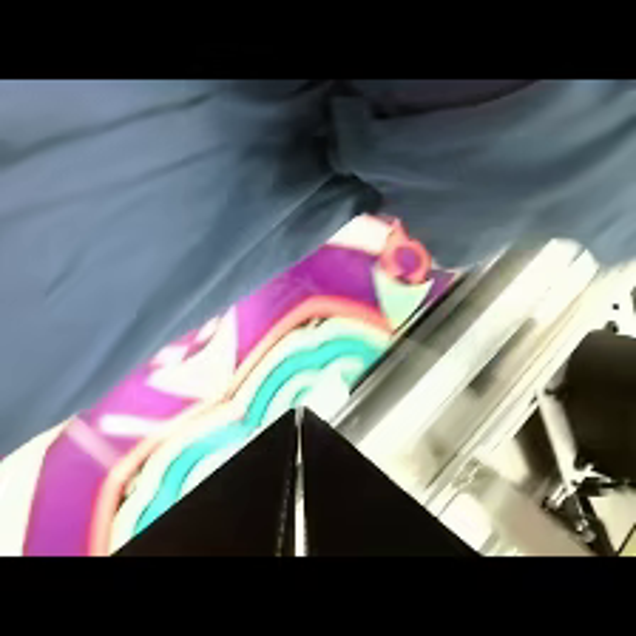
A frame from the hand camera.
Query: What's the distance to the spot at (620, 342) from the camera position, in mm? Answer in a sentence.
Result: Measured from the camera, the spot at (620, 342) is 626 mm away.
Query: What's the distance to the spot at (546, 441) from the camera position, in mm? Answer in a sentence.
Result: Measured from the camera, the spot at (546, 441) is 654 mm away.
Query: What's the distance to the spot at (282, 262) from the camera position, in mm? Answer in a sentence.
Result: Measured from the camera, the spot at (282, 262) is 447 mm away.
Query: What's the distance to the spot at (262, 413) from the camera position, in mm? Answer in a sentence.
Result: Measured from the camera, the spot at (262, 413) is 465 mm away.
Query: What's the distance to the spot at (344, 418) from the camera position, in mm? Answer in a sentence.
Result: Measured from the camera, the spot at (344, 418) is 514 mm away.
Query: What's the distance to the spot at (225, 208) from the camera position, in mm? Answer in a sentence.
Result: Measured from the camera, the spot at (225, 208) is 408 mm away.
